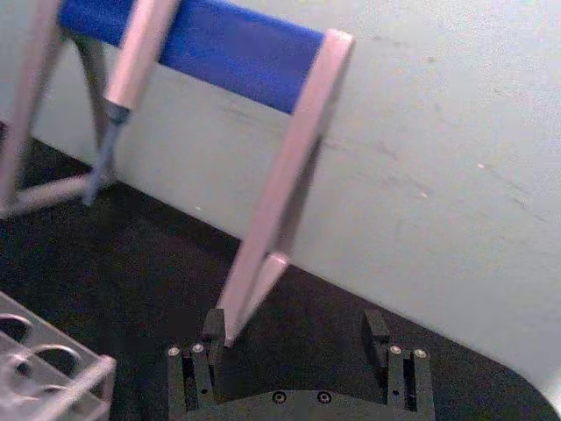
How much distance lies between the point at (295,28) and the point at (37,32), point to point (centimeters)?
25.2 centimeters
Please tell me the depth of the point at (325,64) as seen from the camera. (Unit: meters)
0.261 meters
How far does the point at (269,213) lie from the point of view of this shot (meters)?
0.286 meters
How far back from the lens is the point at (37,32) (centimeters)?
32.6 centimeters
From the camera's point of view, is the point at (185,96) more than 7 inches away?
yep
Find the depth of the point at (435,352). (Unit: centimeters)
39.1 centimeters
